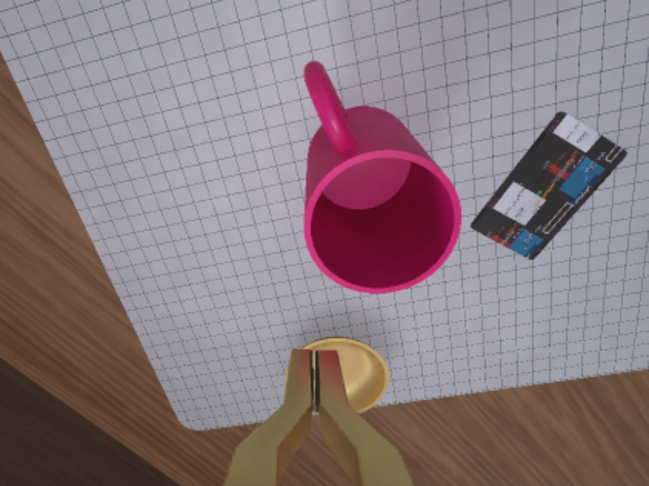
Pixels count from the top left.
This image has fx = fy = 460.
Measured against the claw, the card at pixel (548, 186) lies right.
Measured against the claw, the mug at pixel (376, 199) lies right.
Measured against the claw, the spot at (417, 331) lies right.
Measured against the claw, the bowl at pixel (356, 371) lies right.
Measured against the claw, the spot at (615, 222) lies right.
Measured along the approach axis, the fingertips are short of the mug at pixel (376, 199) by 15.3 centimetres.
